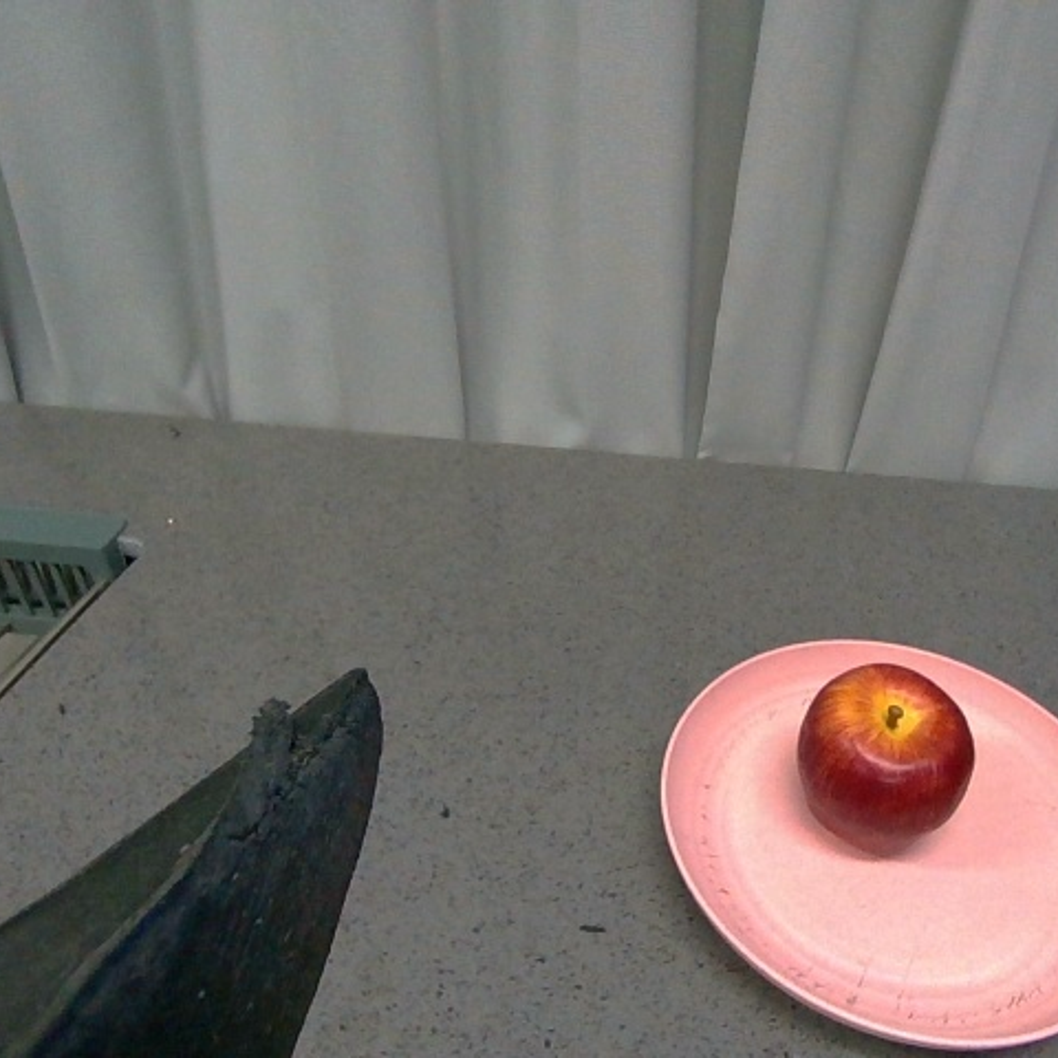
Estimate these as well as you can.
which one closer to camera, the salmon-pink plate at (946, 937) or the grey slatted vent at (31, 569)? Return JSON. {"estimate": "salmon-pink plate"}
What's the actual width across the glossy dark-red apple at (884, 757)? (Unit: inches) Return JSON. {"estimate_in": 3.1}
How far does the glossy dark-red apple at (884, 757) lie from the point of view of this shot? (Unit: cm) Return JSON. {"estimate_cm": 38.1}
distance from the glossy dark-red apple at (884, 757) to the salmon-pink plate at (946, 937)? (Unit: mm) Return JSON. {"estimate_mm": 83}
